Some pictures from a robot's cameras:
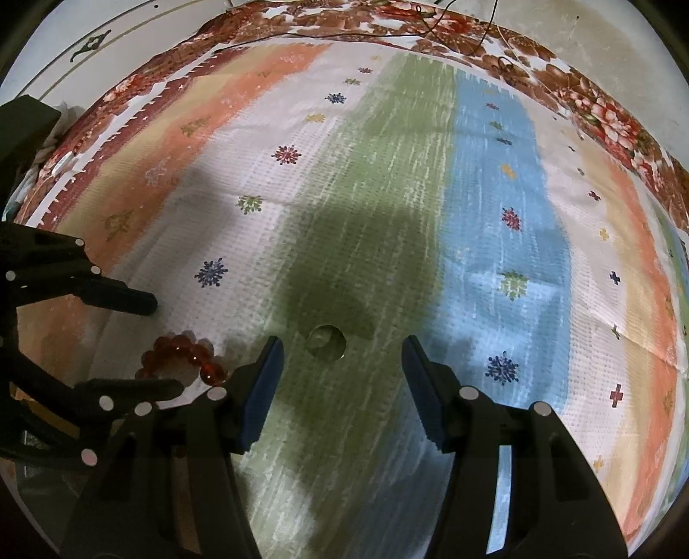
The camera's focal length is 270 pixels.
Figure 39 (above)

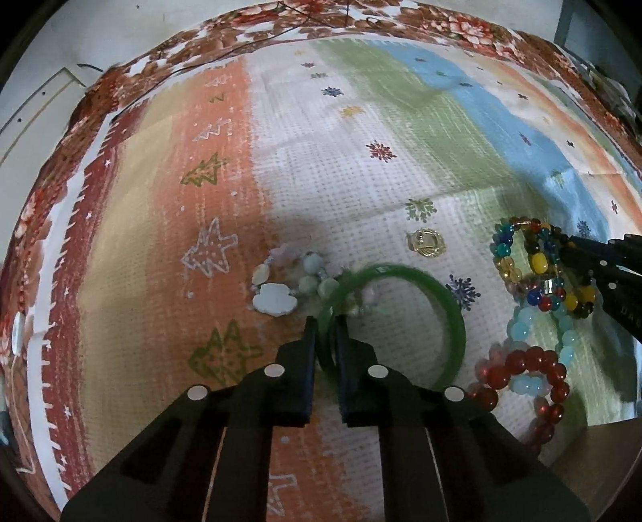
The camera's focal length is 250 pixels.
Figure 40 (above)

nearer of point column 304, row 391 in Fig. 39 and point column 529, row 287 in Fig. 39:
point column 304, row 391 in Fig. 39
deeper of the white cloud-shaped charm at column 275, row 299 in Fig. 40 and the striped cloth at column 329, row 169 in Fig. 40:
striped cloth
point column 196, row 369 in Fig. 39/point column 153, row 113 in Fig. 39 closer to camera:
point column 196, row 369 in Fig. 39
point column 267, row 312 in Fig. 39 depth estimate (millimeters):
143
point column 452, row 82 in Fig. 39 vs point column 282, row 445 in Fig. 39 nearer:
point column 282, row 445 in Fig. 39
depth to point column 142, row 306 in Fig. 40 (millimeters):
123
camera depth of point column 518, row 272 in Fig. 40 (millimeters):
120
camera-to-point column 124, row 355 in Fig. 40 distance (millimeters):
109
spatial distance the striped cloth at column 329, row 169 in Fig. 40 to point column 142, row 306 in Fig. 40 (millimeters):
154
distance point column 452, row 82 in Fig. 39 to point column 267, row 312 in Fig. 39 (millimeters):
398
